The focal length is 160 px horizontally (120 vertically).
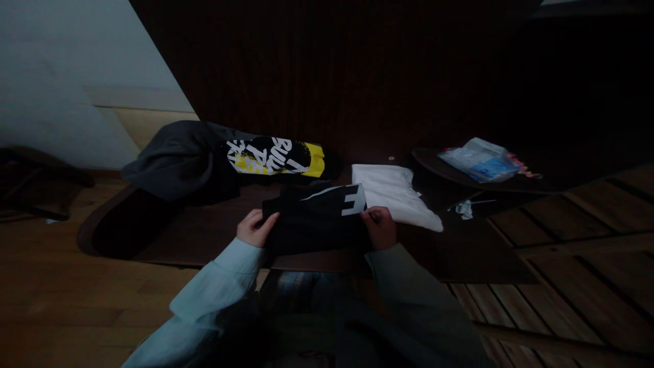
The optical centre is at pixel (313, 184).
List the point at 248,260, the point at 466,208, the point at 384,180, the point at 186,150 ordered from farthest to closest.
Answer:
the point at 466,208 > the point at 384,180 > the point at 186,150 > the point at 248,260

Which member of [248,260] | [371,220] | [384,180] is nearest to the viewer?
[248,260]

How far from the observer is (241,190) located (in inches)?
18.36

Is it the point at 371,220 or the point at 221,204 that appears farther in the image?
the point at 221,204

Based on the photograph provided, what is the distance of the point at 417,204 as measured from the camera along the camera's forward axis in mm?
463

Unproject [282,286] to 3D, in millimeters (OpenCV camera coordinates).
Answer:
(-83, 364, 429)

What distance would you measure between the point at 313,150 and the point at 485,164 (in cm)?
43.5

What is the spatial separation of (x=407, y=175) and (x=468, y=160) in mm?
181

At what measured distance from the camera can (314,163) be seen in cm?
47.1

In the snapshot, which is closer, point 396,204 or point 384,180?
point 396,204

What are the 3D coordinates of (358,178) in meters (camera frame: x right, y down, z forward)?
(0.145, -0.027, 0.510)

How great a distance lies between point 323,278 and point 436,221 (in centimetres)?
39.1

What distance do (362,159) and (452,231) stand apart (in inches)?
17.79

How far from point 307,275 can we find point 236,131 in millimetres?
596

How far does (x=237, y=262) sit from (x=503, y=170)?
616 mm

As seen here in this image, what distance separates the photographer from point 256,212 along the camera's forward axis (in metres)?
0.296

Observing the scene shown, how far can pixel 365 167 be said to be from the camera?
21.84 inches

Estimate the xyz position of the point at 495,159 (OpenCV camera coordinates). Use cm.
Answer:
(44.9, -8.3, 39.0)

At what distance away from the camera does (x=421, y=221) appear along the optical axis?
417 millimetres

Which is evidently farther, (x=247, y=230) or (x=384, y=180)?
(x=384, y=180)

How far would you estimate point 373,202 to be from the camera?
439 mm

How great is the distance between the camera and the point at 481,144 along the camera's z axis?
1.343ft

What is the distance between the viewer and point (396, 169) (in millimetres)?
573
